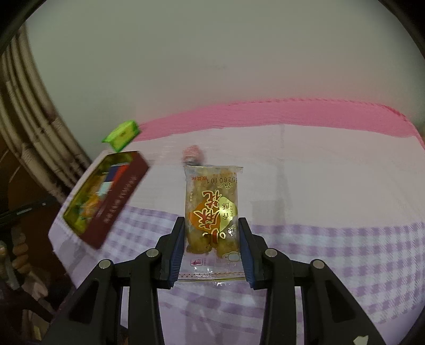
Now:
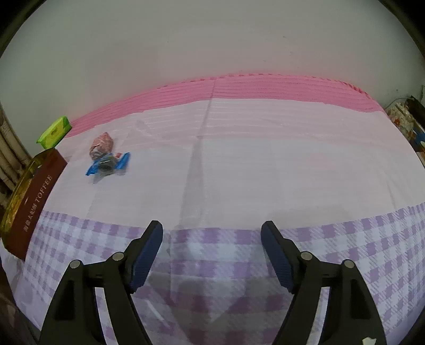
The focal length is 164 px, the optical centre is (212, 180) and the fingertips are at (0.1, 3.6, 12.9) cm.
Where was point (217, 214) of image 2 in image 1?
[297, 218]
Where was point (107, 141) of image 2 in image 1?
[198, 153]
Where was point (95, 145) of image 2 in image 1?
[189, 155]
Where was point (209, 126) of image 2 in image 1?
[284, 150]
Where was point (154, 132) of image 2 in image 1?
[239, 149]
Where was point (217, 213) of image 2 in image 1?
[298, 216]
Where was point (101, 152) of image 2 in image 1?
[194, 162]
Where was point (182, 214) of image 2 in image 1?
[276, 216]
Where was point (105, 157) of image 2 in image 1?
[200, 167]
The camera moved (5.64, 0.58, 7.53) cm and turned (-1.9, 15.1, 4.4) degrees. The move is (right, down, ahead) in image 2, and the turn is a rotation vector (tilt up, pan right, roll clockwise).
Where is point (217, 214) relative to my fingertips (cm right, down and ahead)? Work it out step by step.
Match in image 1: (297, 218)
Lens distortion: too large to triangulate
Estimated depth ≈ 13.7 cm
Right of the camera = (x - centre x) · depth / focal length = (217 - 212) · 13.7 / 164 = 0.4 cm
Down from the camera = (y - centre y) · depth / focal length = (214 - 180) · 13.7 / 164 = 2.8 cm
From the fingertips = (right, down, depth) - fingertips = (0.4, 2.8, 13.7) - (0.1, 3.6, 12.9) = (0.3, -0.8, 0.8) cm
Between the fingers? maybe
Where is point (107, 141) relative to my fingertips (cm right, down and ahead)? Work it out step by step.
Match in image 1: (198, 153)
Lens distortion: too large to triangulate
Estimated depth ≈ 22.5 cm
Right of the camera ≈ -17.2 cm
Down from the camera ≈ -6.4 cm
From the fingertips = (right, down, depth) - fingertips = (-17.2, -6.4, 22.5) - (0.1, 3.6, 12.9) = (-17.3, -10.0, 9.6) cm
Between the fingers? no
